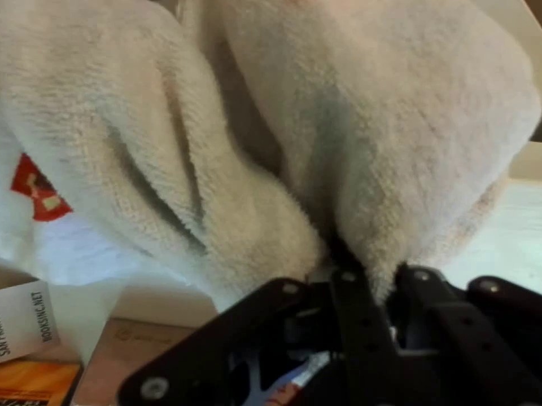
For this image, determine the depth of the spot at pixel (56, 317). 24.5 centimetres.
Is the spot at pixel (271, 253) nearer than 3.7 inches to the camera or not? No.
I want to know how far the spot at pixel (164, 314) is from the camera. 24.1 centimetres.
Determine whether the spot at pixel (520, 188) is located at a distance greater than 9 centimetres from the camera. Yes.
